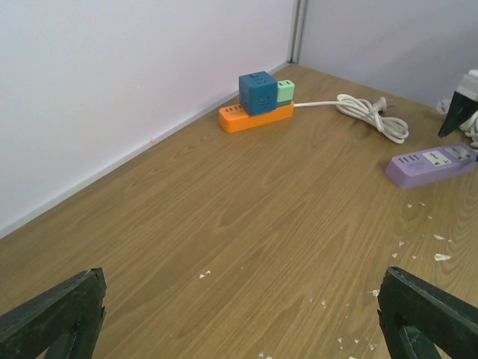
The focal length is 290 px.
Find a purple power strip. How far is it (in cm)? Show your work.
Position in the image: (415, 168)
Endpoints: (428, 149), (435, 181)
Size in pixels = √((435 − 428)² + (181 − 149)²) = 33 px
Physical size ≈ 5.6 cm
Depth = focal length × physical size / size in pixels = 290 × 5.6 / 33 = 49.2 cm
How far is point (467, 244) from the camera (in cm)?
40.8
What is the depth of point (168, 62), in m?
0.53
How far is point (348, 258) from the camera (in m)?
0.39
